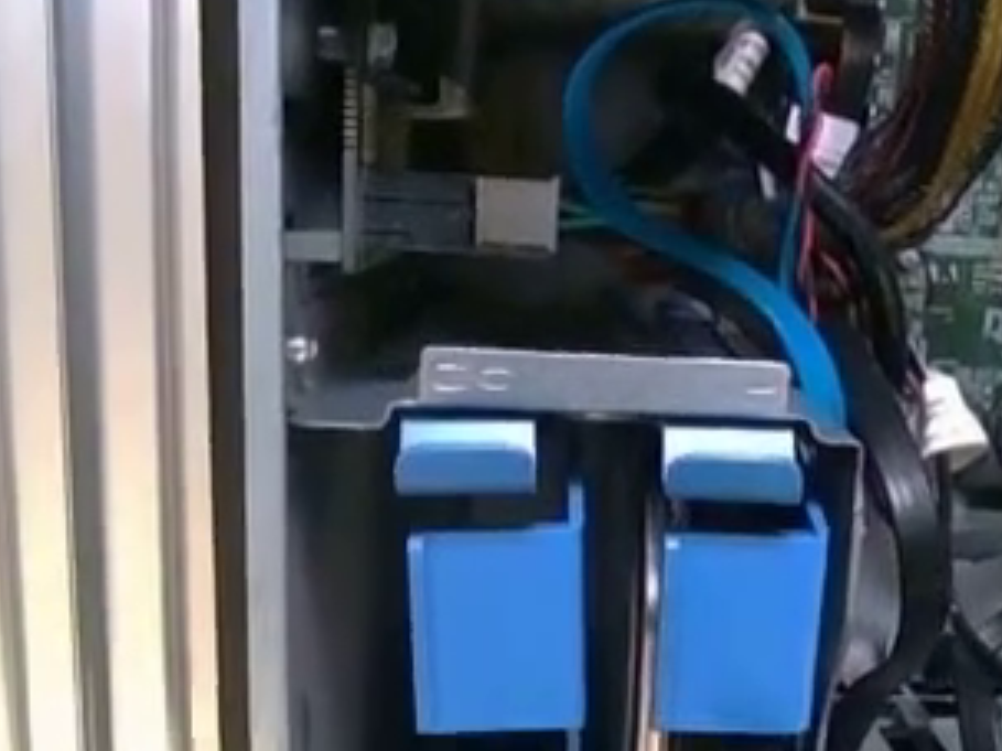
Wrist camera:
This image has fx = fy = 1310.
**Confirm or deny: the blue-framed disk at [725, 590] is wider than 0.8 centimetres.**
Yes.

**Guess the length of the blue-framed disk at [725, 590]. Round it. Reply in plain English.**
The estimated length of the blue-framed disk at [725, 590] is 4 centimetres.

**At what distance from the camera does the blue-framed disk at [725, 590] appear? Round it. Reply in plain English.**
The blue-framed disk at [725, 590] sits 16 centimetres from the camera.

